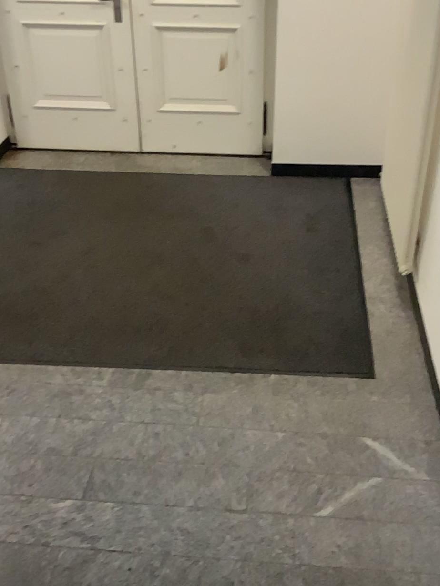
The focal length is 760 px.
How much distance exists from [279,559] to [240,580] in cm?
15

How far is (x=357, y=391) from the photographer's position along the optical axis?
3.26m

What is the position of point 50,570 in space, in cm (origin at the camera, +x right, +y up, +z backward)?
(-56, -91, -257)

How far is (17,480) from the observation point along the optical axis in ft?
9.49

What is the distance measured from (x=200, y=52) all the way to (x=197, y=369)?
2406mm

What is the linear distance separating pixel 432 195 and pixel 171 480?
1709 mm

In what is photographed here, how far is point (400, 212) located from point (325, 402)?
4.01ft

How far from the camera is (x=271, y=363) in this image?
342 centimetres

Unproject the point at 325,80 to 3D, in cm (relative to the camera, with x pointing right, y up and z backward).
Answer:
(65, 131, -463)

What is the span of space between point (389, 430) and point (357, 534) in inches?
21.3

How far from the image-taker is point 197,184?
4.86 metres

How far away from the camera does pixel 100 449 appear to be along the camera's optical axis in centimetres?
302

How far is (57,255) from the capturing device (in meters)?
4.19

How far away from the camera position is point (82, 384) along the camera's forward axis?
10.9 feet

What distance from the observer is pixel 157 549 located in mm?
2641

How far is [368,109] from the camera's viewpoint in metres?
4.75

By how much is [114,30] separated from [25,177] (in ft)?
3.63

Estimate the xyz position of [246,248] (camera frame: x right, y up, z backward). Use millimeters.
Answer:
(149, 246, -4202)
